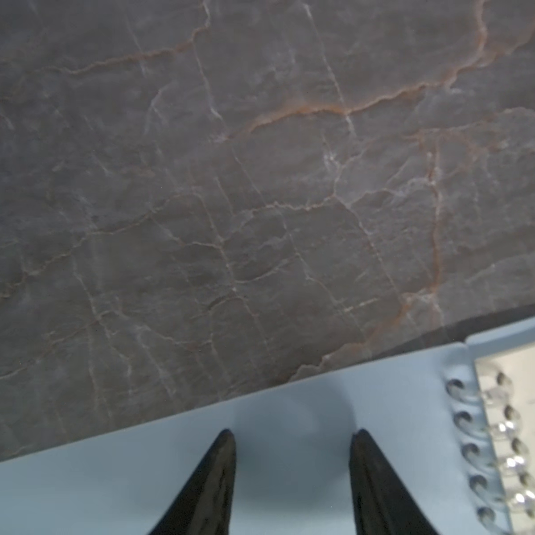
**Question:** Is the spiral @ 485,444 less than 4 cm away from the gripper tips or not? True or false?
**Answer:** false

